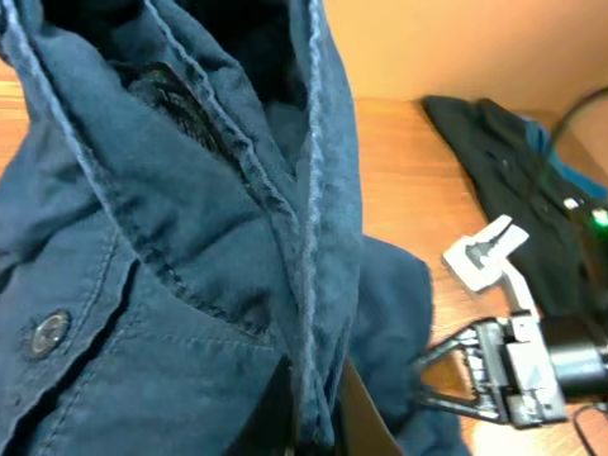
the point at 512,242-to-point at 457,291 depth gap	10.1 centimetres
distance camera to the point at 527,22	47.0 centimetres
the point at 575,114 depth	67.1 centimetres
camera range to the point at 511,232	28.4 centimetres
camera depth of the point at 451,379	32.7 centimetres
